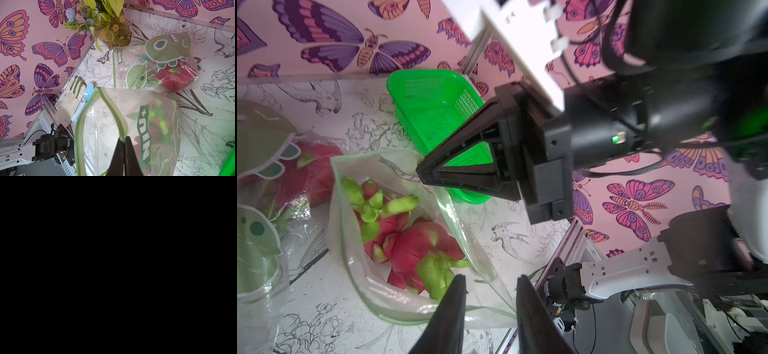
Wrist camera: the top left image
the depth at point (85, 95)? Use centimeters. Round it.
54
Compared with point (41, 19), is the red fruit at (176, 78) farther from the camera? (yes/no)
No.
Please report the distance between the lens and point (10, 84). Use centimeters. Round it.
52
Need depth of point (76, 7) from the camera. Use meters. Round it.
0.54
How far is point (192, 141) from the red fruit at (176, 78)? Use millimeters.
201
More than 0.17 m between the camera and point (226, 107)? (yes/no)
Yes.
